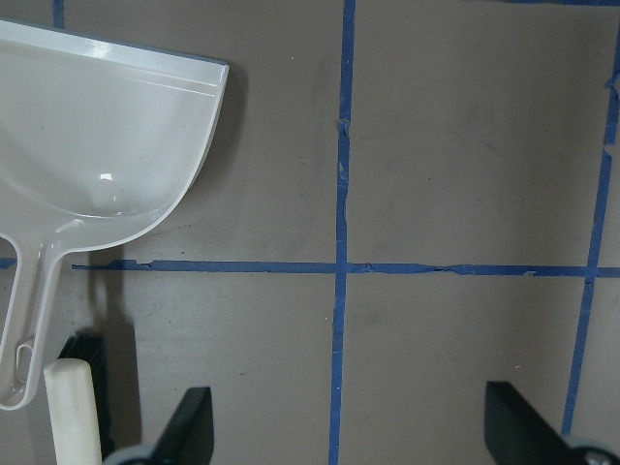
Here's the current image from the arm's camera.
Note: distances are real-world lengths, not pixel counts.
- Distance (the point at x=440, y=419, the point at x=354, y=23): 38.7 cm.
- depth at the point at x=440, y=419: 45.7 cm.
- range delta the point at x=588, y=377 minus the point at x=225, y=66: 7.3 cm.
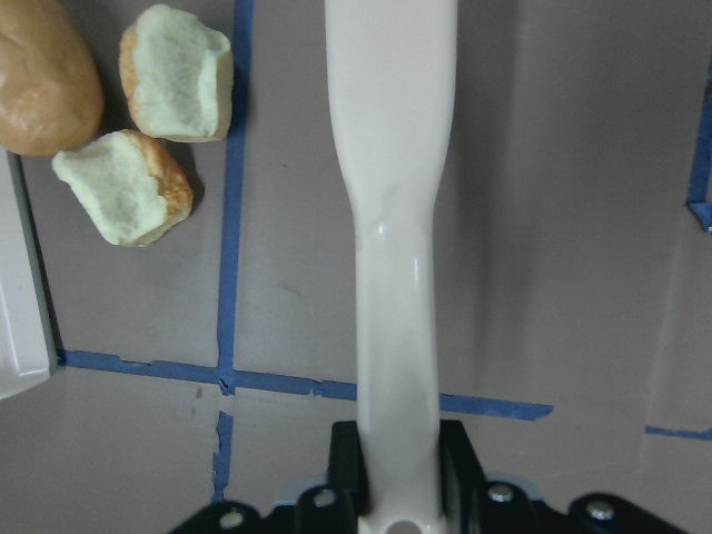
- Distance (the point at x=231, y=18, the point at x=215, y=111): 6.1 cm.
- depth at the point at x=622, y=422: 28.7 cm.
